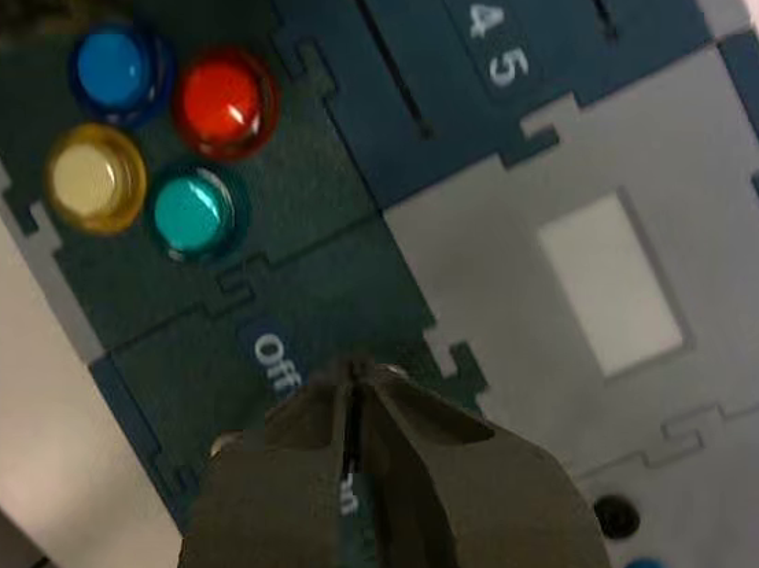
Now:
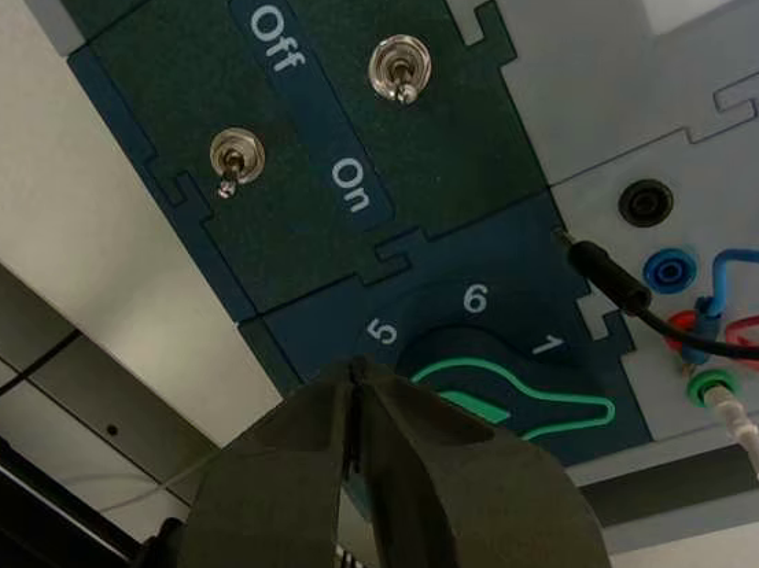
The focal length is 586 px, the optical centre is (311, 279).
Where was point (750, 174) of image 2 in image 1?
[705, 496]
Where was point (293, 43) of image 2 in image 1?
[291, 365]
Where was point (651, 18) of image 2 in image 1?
[601, 364]
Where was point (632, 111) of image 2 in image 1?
[593, 437]
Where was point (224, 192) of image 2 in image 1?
hidden
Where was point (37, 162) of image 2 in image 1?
[41, 406]
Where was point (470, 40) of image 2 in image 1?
[446, 374]
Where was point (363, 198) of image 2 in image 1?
[352, 500]
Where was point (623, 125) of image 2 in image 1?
[587, 448]
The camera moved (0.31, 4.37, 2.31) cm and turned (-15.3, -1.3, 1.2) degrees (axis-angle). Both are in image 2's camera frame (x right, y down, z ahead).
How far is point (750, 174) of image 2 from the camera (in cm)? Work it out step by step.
Same point in image 1: (705, 496)
Lens distortion: small
With the camera's turn undone = (705, 496) rotated by (15.3, 1.3, -1.2) degrees = (704, 325)
Disparity in y = 325 − 174 = 151 px
Pixels from centre = 325 − 279 = 46 px
Depth = (focal length × move down − pixels from centre × move ahead) ÷ disparity = (586 × 4.37 − 46 × 2.31) ÷ 151 = (2560.82 − 106.26) ÷ 151 = 2454.56 ÷ 151 = 16.3 cm
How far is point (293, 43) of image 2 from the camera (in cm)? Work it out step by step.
Same point in image 1: (291, 365)
Lens distortion: small
With the camera's turn undone = (291, 365) rotated by (15.3, 1.3, -1.2) degrees = (305, 208)
Disparity in y = 208 − 43 = 165 px
Pixels from centre = 208 − 279 = -71 px
Depth = (focal length × move down − pixels from centre × move ahead) ÷ disparity = (586 × 4.37 − (-71) × 2.31) ÷ 165 = (2560.82 − (-164.01)) ÷ 165 = 2724.83 ÷ 165 = 16.5 cm
